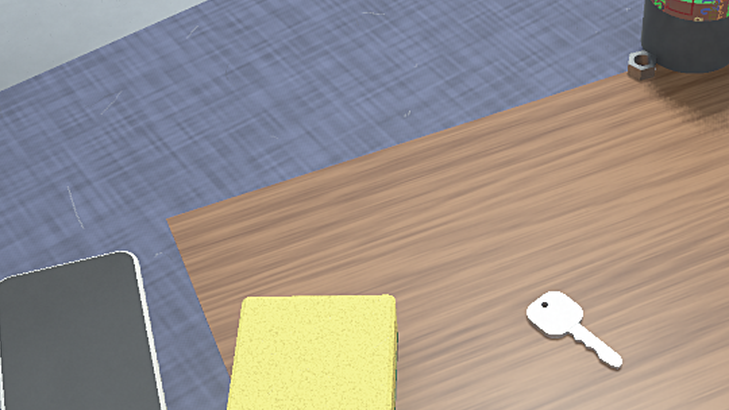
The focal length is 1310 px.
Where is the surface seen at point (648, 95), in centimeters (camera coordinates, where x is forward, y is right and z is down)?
(76.3, 16.7, -6.5)

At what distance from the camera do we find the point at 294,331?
0.622 m

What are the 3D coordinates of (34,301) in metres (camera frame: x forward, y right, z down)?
(0.676, -0.166, 0.049)

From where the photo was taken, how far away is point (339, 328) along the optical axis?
2.039 feet

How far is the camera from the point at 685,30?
752 millimetres

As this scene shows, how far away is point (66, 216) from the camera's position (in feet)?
2.388

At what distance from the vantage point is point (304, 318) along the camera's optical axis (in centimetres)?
62.7

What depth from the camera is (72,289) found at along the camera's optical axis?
68.0 centimetres

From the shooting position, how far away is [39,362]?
0.649 m

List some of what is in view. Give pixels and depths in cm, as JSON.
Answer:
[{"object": "key", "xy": [567, 323], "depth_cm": 64.7}, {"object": "phone", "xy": [81, 394], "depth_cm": 63.4}]

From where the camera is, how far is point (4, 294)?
2.234ft
